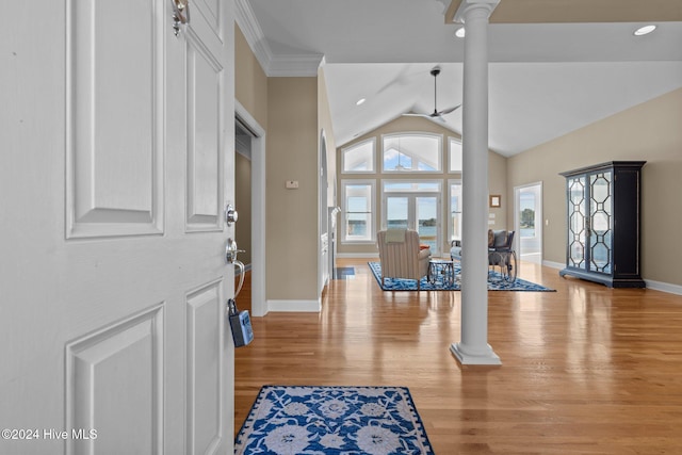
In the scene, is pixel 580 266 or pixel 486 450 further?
pixel 580 266

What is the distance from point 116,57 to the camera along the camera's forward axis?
0.63 metres

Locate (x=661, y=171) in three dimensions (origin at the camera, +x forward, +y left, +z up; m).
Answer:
(5.14, -4.71, 0.83)

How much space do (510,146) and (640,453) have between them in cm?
878

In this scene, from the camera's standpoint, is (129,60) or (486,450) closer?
(129,60)

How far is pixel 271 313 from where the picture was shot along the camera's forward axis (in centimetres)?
378

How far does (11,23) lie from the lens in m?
0.42

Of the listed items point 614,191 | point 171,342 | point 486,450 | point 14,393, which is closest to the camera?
point 14,393

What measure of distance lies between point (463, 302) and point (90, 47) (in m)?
2.56

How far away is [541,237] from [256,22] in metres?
7.68

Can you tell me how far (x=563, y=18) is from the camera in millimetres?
2861

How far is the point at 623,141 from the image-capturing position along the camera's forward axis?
588 cm

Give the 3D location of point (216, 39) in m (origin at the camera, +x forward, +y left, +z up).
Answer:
(1.10, 0.39, 0.59)

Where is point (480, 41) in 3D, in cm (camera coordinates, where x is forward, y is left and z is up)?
(250, -99, 133)

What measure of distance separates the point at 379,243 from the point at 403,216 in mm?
4911

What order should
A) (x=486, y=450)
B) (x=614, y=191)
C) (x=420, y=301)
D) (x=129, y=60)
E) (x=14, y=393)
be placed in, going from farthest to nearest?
1. (x=614, y=191)
2. (x=420, y=301)
3. (x=486, y=450)
4. (x=129, y=60)
5. (x=14, y=393)

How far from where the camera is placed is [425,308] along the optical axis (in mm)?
4059

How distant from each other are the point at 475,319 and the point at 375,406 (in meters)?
1.06

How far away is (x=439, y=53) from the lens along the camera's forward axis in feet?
11.7

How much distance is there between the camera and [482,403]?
6.31ft

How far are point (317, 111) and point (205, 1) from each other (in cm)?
291

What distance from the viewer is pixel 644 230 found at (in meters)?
5.34

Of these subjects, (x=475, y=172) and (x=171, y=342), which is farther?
(x=475, y=172)
